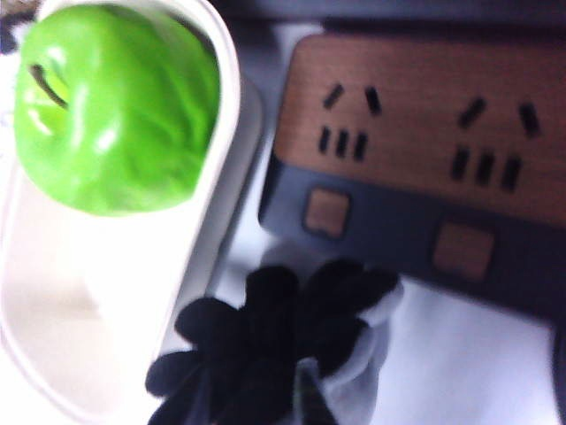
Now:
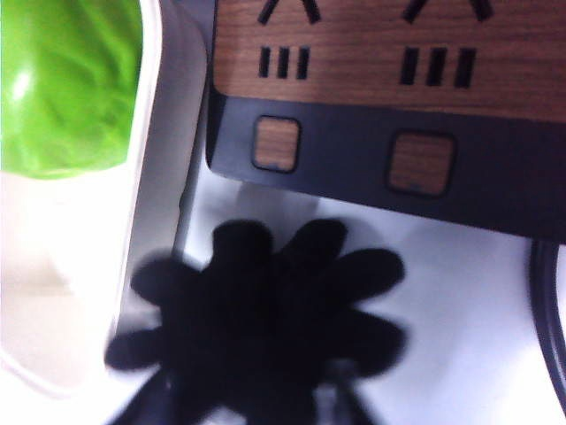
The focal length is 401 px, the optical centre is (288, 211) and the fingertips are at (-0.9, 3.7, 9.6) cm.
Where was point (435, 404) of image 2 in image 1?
out of view
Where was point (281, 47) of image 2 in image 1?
[342, 131]
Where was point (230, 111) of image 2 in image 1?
[286, 177]
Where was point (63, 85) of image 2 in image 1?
[144, 144]
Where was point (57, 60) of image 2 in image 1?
[143, 123]
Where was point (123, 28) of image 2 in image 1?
[200, 99]
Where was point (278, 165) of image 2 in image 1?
[326, 231]
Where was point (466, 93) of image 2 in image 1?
[511, 197]
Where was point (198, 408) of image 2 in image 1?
out of view
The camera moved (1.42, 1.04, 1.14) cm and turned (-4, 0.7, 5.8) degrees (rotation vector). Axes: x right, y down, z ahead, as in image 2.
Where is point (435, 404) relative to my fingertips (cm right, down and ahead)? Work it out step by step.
Same point in image 1: out of view, so can't triangulate
Depth ≈ 14.4 cm
Right of the camera = (x - centre x) × depth / focal length = (435 - 288) × 14.4 / 401 = 5.3 cm
Down from the camera = (y - centre y) × depth / focal length = (404 - 211) × 14.4 / 401 = 6.9 cm
From the fingertips = (right, down, depth) - fingertips = (5.3, 6.9, 14.4) - (-0.9, 3.7, 9.6) = (6.2, 3.2, 4.8) cm
Between the fingers? no
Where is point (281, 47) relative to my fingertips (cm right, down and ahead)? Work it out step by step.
Same point in image 1: (342, 131)
Lens distortion: small
Corrected for the turn = (342, 131) rotated by (4, -0.7, -5.8) degrees = (328, 97)
Disparity in y = 97 - 47 = 50 px
Pixels from centre = 97 - 211 = -114 px
Depth = (focal length × move down - pixels from centre × move ahead) / disparity = (401 × 1.04 - (-114) × 1.14) / 50 = (417.04 - (-129.96)) / 50 = 547 / 50 = 10.9 cm
Right of the camera = (x - centre x) × depth / focal length = (281 - 288) × 10.9 / 401 = -0.2 cm
Down from the camera = (y - centre y) × depth / focal length = (47 - 211) × 10.9 / 401 = -4.5 cm
From the fingertips = (right, down, depth) - fingertips = (-0.2, -4.5, 10.9) - (-0.9, 3.7, 9.6) = (0.7, -8.2, 1.3) cm
Between the fingers? no
